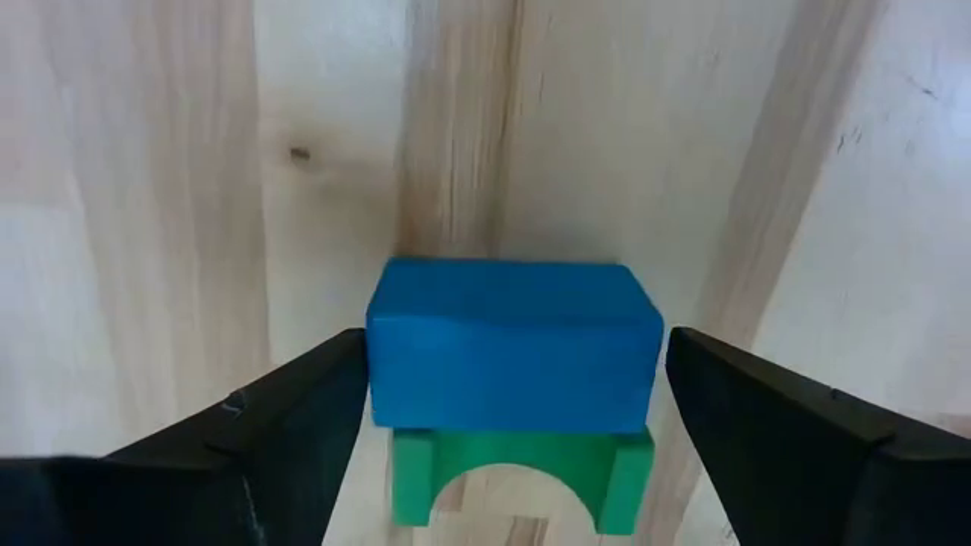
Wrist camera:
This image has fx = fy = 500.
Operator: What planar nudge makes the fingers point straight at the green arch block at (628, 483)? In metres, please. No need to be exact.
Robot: 0.02 meters to the right, 0.03 meters down.
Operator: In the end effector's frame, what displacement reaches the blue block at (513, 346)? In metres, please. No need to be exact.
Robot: 0.00 meters to the left, 0.01 meters up, 0.01 meters back.
